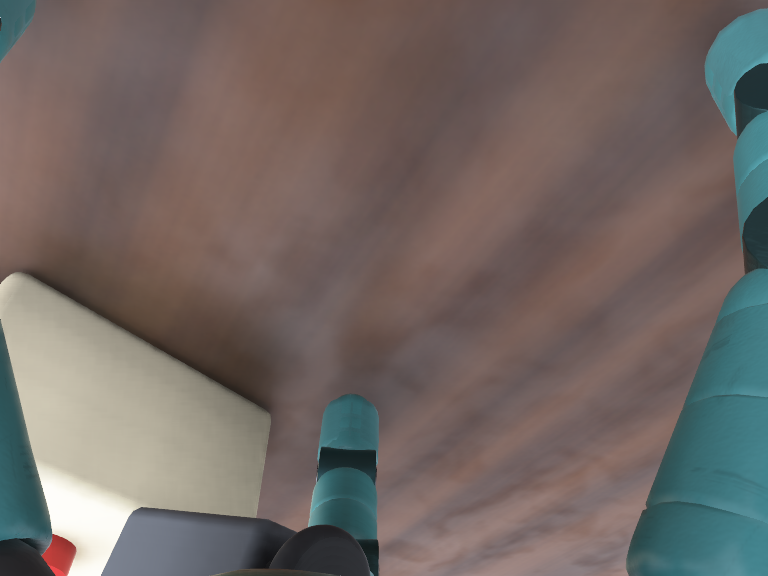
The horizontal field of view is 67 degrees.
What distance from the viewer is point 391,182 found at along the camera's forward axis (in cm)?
15.1

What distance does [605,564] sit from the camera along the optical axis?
327 mm

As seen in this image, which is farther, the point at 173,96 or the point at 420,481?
the point at 420,481

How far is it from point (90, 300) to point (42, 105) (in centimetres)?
6.5

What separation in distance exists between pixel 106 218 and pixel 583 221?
0.130 m

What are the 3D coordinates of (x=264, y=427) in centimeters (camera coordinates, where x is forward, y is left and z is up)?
(21.2, 4.4, -5.1)

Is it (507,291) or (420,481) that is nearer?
(507,291)

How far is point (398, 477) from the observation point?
257mm

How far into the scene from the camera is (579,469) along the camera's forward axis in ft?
0.832

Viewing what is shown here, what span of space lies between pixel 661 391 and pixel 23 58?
22.0 centimetres

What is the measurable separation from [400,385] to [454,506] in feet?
0.326

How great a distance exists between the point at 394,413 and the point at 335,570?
0.135m

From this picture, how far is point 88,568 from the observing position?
186mm

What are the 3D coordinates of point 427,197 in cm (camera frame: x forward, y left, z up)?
(15.4, -1.2, 2.4)

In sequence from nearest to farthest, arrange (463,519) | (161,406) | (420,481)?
(161,406) < (420,481) < (463,519)

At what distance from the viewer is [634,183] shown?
15.1 centimetres

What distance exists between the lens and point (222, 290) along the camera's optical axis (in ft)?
0.581

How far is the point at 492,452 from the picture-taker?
0.798 feet

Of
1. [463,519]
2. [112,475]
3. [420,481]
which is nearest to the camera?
[112,475]

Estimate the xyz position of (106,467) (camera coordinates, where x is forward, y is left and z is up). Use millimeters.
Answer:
(159, 76, -49)

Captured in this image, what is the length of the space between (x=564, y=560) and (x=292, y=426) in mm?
192

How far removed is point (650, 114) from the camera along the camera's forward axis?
138 millimetres
